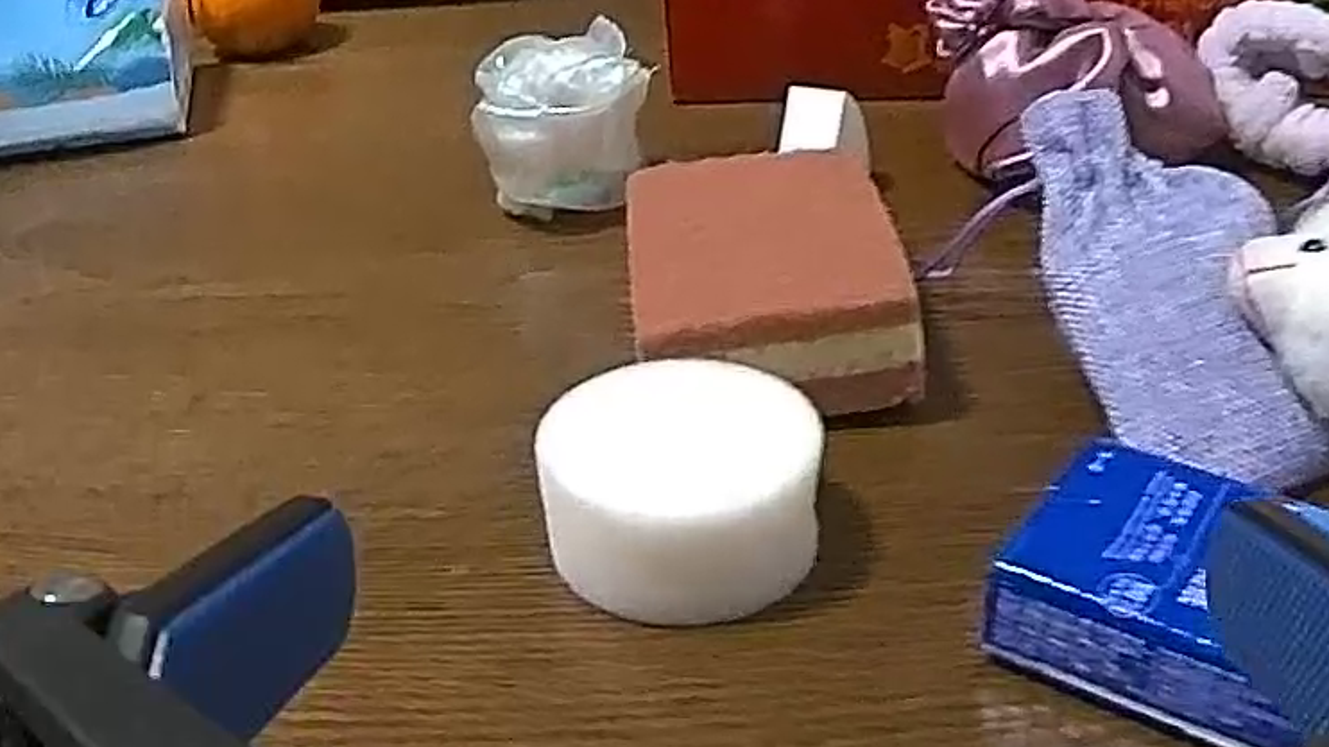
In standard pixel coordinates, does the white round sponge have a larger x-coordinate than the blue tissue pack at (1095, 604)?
no
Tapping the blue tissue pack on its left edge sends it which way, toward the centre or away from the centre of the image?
away from the centre
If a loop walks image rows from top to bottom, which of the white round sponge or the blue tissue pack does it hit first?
the white round sponge
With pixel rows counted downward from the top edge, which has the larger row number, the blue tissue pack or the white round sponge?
the blue tissue pack
